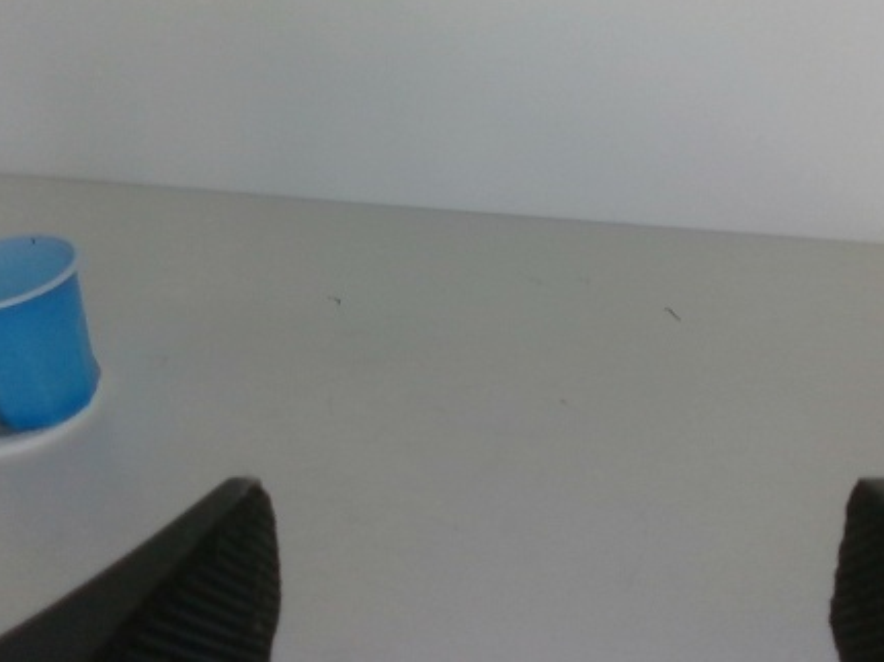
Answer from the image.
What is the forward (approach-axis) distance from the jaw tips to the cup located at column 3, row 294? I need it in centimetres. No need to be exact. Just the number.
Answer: 32
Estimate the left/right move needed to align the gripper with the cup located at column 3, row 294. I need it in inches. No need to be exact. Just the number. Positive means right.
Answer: -10
